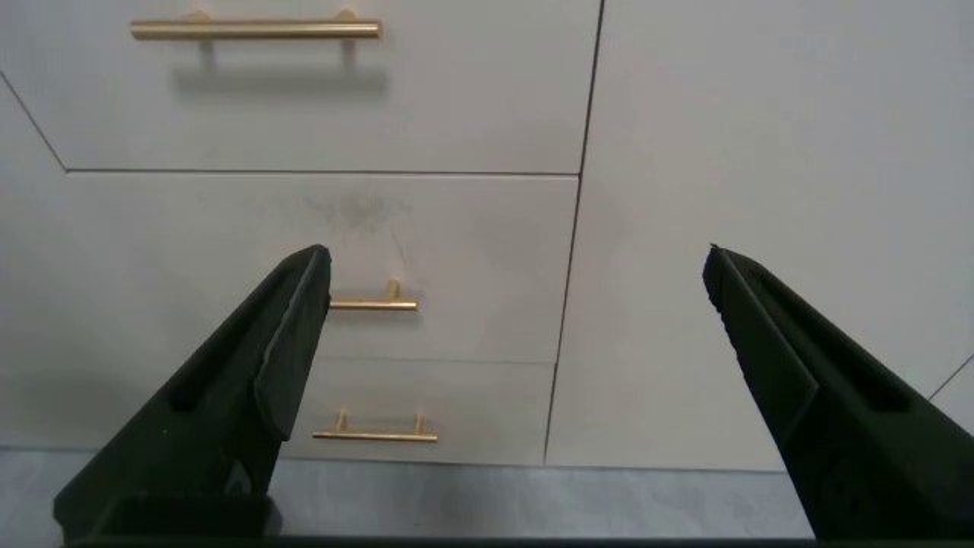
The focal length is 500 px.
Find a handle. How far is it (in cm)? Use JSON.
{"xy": [194, 28], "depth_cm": 27.3}
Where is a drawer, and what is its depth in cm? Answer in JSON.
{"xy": [454, 96], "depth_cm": 31.8}
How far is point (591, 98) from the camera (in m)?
0.32
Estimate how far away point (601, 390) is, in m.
0.54
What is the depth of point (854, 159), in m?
0.33
